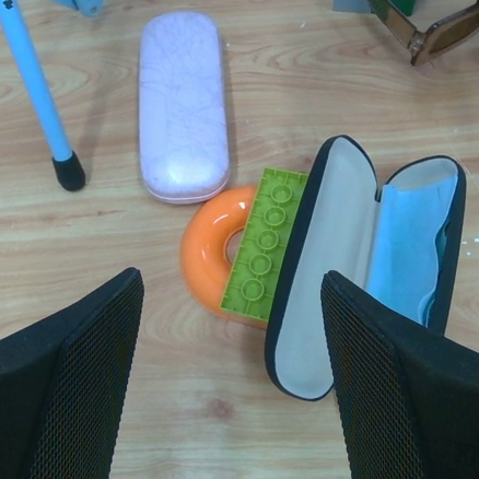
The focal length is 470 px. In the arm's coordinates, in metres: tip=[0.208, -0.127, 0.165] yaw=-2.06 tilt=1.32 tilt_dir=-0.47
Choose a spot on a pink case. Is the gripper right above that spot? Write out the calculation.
Pink case: pixel (184, 107)
Spot straight below the gripper: (252, 361)
Gap right in the picture ~ -0.045 m
Gap up in the picture ~ 0.161 m
Picture right, in the arm's axes = (cos(yaw), sin(yaw)) = (cos(-2.06), sin(-2.06)) = (-0.470, -0.883)
Picture up, in the arm's axes = (-sin(yaw), cos(yaw)) = (0.883, -0.470)
Move = gap right * picture right + gap up * picture up = -0.045 * (-0.470, -0.883) + 0.161 * (0.883, -0.470) = (0.163, -0.036) m
Goal = tip + move = (0.208, -0.127) + (0.163, -0.036) = (0.371, -0.163) m
Length of the move = sqrt(0.163**2 + (-0.036)**2) = 0.167 m
Lined up (within 0.02 m)? 0.167 >= 0.02, so no
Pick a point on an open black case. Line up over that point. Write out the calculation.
Open black case: pixel (354, 256)
Spot straight below the gripper: (252, 361)
Gap right in the picture ~ 0.063 m
Gap up in the picture ~ 0.058 m
Picture right, in the arm's axes = (cos(yaw), sin(yaw)) = (cos(-2.06), sin(-2.06)) = (-0.470, -0.883)
Picture up, in the arm's axes = (-sin(yaw), cos(yaw)) = (0.883, -0.470)
Move = gap right * picture right + gap up * picture up = 0.063 * (-0.470, -0.883) + 0.058 * (0.883, -0.470) = (0.022, -0.083) m
Goal = tip + move = (0.208, -0.127) + (0.022, -0.083) = (0.230, -0.210) m
Length of the move = sqrt(0.022**2 + (-0.083)**2) = 0.086 m
Already lined up (within 0.02 m)? 0.086 >= 0.02, so no
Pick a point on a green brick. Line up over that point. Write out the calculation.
Green brick: pixel (265, 244)
Spot straight below the gripper: (252, 361)
Gap right in the picture ~ 0.010 m
Gap up in the picture ~ 0.065 m
Picture right, in the arm's axes = (cos(yaw), sin(yaw)) = (cos(-2.06), sin(-2.06)) = (-0.470, -0.883)
Picture up, in the arm's axes = (-sin(yaw), cos(yaw)) = (0.883, -0.470)
Move = gap right * picture right + gap up * picture up = 0.010 * (-0.470, -0.883) + 0.065 * (0.883, -0.470) = (0.053, -0.039) m
Goal = tip + move = (0.208, -0.127) + (0.053, -0.039) = (0.261, -0.166) m
Length of the move = sqrt(0.053**2 + (-0.039)**2) = 0.066 m
Already lined up (within 0.02 m)? 0.066 >= 0.02, so no
